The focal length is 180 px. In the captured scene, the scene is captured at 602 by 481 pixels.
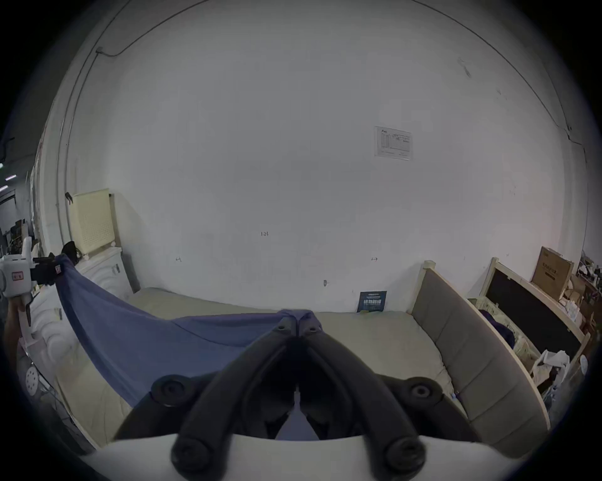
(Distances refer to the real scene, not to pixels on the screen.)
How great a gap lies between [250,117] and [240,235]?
25.35 inches

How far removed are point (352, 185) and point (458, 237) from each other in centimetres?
82.1

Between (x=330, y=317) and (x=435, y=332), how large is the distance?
0.596 metres

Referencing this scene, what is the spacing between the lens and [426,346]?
0.628 meters

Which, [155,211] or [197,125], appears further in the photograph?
[155,211]

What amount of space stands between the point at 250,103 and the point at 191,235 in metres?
0.829

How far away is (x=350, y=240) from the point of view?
923mm

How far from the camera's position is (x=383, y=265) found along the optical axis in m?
0.957

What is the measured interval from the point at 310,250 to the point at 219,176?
2.102 feet

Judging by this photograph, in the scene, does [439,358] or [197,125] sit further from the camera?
[197,125]

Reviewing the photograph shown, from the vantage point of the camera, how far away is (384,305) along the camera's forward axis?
1030 millimetres

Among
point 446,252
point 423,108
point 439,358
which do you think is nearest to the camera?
point 439,358

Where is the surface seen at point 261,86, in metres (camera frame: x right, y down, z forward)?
(-0.212, -0.819, 0.694)

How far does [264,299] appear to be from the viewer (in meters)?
1.059

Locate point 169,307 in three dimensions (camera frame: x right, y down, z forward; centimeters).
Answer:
(-87.2, 44.2, 91.5)

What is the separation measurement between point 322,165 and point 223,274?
0.847 meters

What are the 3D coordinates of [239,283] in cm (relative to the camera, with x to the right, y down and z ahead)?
(-38.0, 26.5, 103.7)

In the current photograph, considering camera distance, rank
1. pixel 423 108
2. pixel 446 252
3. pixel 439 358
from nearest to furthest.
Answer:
pixel 439 358 → pixel 423 108 → pixel 446 252

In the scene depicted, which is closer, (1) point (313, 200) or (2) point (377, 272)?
(1) point (313, 200)

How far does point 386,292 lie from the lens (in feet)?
3.297

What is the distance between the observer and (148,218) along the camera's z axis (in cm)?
94.9

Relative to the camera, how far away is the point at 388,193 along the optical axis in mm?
838

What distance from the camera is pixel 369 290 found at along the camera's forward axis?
1009 mm
